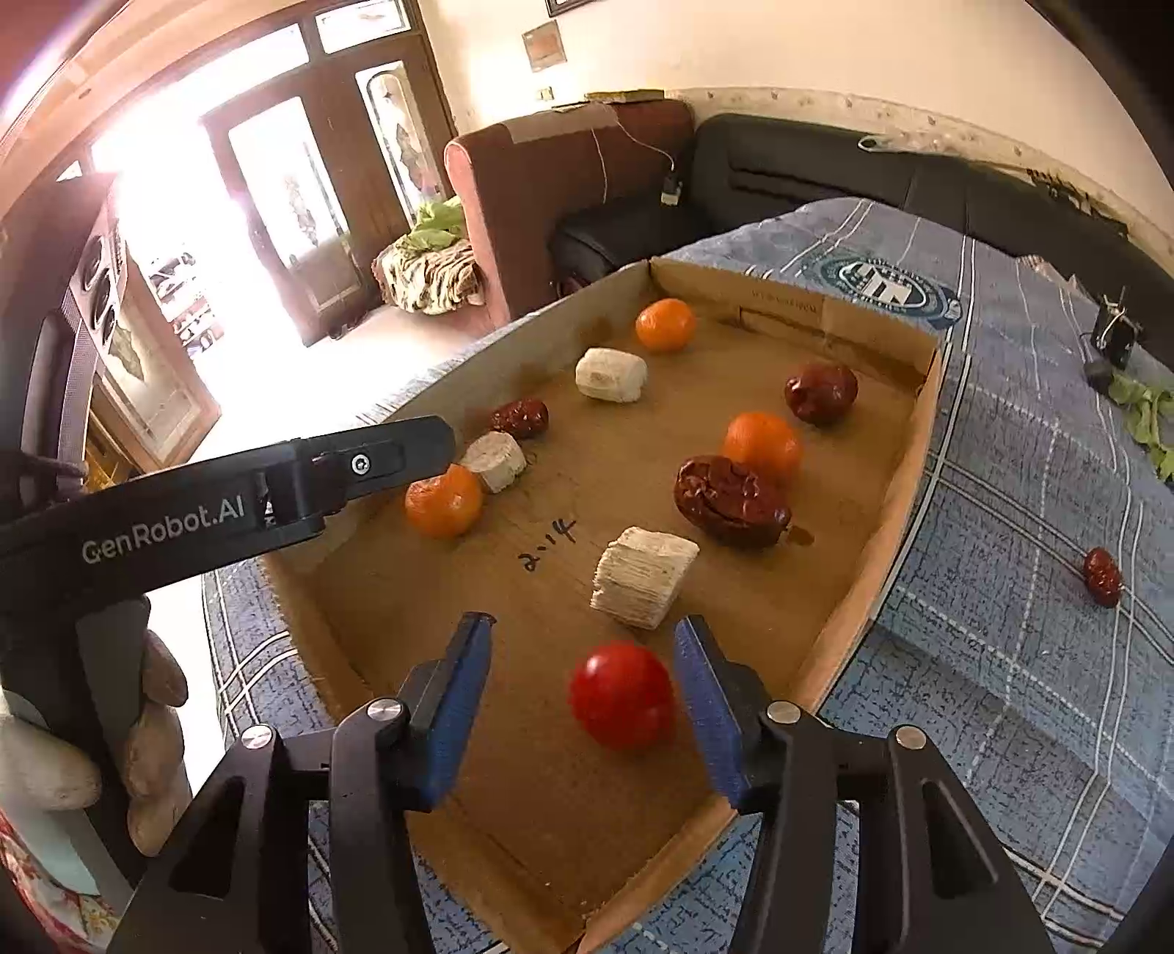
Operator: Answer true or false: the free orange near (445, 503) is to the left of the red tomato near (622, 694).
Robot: true
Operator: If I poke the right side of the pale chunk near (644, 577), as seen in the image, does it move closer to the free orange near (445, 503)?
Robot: yes
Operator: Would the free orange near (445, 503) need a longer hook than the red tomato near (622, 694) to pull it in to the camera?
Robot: yes
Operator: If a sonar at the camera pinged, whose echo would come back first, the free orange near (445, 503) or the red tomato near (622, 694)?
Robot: the red tomato
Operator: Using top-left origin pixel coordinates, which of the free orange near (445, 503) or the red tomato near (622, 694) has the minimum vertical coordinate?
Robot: the free orange
